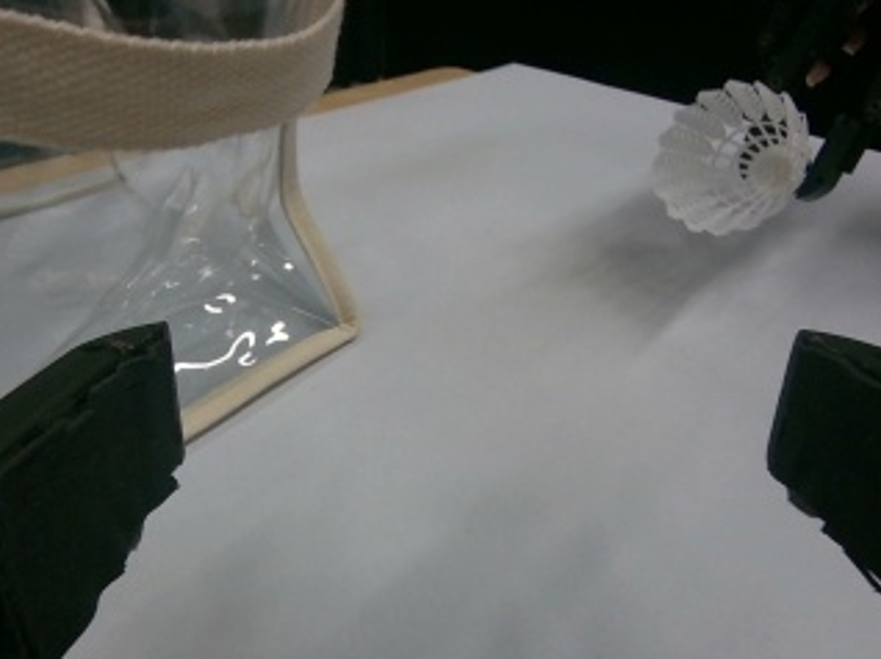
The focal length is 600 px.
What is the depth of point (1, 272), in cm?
30.9
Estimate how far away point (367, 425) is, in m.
0.23
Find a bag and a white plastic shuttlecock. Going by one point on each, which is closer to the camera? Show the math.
Bag: at (70, 200), depth ≈ 37.5 cm
White plastic shuttlecock: at (735, 156), depth ≈ 26.5 cm
Depths: 26.5 < 37.5
Closer: white plastic shuttlecock
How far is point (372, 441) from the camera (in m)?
0.23
